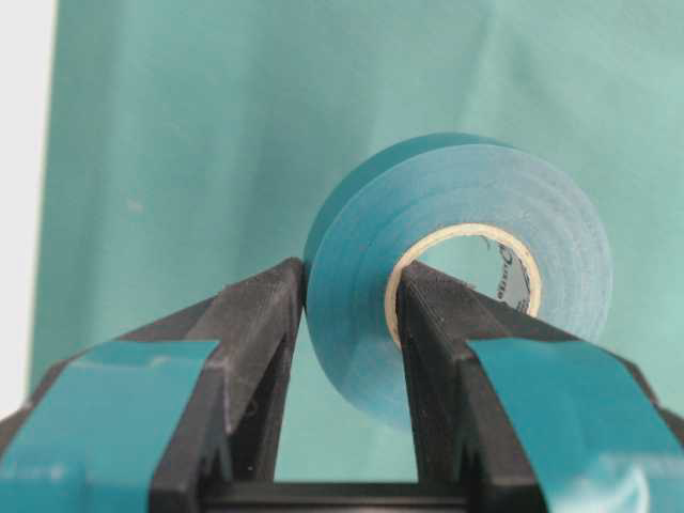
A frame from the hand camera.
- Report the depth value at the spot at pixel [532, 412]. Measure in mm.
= 75
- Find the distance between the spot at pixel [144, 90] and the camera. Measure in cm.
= 21.6
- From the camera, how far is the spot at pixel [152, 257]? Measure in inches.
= 8.9
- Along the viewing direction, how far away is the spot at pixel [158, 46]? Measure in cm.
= 21.5
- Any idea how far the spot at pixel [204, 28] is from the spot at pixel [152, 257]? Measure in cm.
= 7.6
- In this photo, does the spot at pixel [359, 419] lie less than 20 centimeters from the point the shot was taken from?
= No.
